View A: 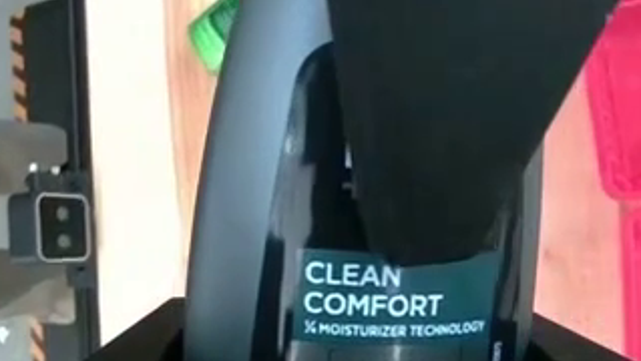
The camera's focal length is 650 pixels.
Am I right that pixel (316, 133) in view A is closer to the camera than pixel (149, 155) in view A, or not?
yes
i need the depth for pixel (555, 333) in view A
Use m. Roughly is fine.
0.09 m
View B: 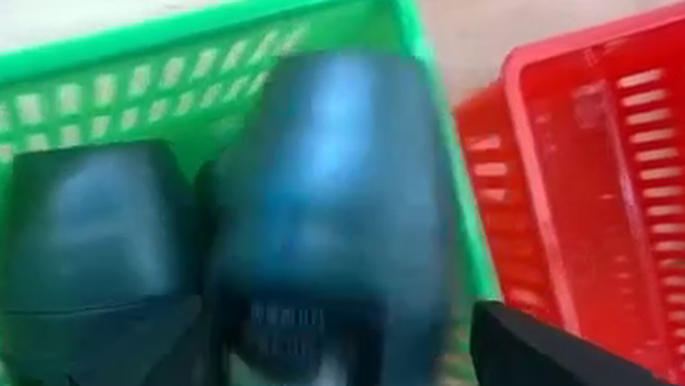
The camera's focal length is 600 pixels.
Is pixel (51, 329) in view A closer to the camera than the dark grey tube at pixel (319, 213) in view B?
no
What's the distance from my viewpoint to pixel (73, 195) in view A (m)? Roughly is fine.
0.42 m
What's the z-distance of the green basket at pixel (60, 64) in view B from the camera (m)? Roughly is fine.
0.10 m
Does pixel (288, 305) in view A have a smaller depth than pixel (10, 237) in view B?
yes
